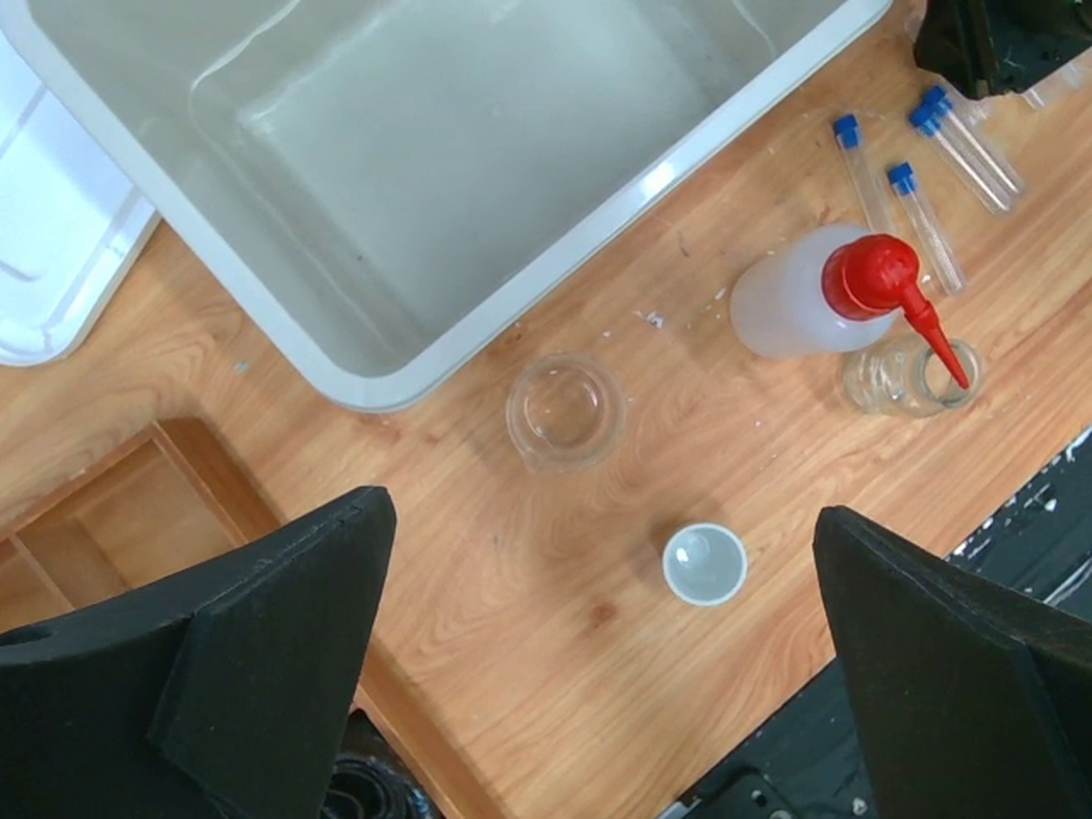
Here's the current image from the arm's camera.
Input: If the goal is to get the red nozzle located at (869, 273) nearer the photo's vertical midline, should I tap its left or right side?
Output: right
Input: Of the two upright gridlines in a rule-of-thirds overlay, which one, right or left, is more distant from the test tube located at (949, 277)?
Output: left
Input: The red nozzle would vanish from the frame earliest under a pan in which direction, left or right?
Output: left
